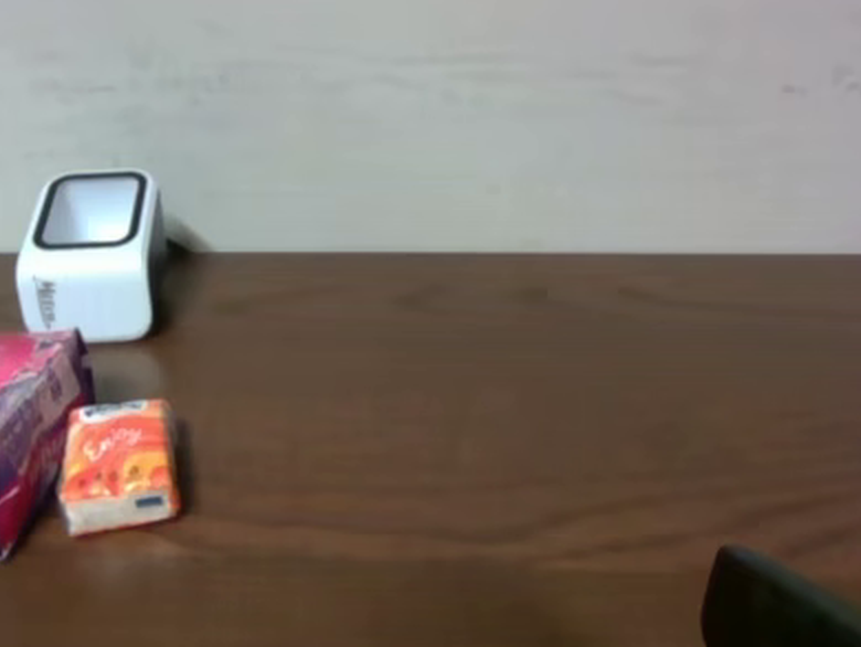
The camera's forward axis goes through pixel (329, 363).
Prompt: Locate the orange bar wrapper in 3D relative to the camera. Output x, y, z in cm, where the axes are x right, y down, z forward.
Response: -9.5, 5.7, 32.3

